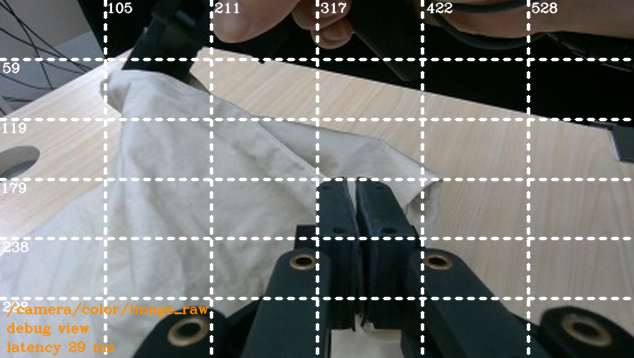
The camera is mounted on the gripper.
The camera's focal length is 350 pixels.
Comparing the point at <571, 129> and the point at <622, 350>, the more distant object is the point at <571, 129>.
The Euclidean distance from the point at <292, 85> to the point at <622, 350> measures 35.3 centimeters.
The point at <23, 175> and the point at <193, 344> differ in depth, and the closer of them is the point at <193, 344>.
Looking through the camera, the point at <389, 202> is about 9.2 centimeters away.
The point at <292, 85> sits 37.2 centimeters from the camera.
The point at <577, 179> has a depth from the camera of 25.1 centimeters.
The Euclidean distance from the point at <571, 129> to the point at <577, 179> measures 6.3 centimeters.
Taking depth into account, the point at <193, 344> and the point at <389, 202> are 5.8 centimeters apart.
